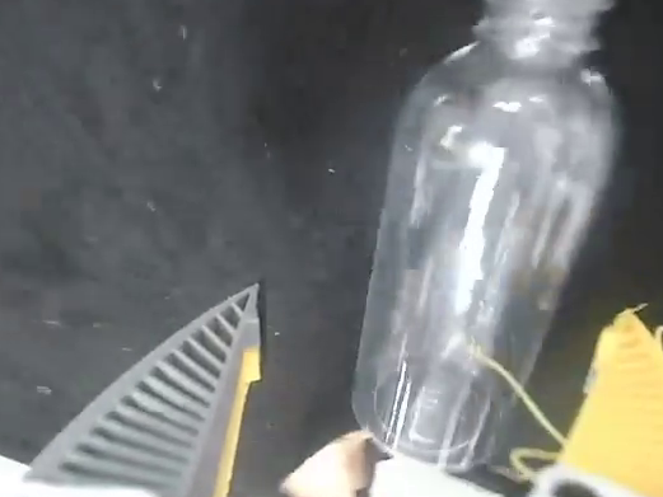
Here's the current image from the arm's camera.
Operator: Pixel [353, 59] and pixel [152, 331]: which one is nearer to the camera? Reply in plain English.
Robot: The closer one is pixel [353, 59].
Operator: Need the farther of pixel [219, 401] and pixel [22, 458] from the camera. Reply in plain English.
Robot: Farther: pixel [22, 458]
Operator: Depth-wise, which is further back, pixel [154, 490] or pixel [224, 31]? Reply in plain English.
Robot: Pixel [224, 31], by depth.
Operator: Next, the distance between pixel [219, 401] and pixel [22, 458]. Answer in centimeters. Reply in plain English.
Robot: They're about 14.0 centimetres apart.
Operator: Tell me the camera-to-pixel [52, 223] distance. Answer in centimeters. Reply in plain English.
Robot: Approximately 15.3 centimetres.
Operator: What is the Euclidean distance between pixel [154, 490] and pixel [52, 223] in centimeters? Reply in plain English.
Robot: Roughly 9.6 centimetres.
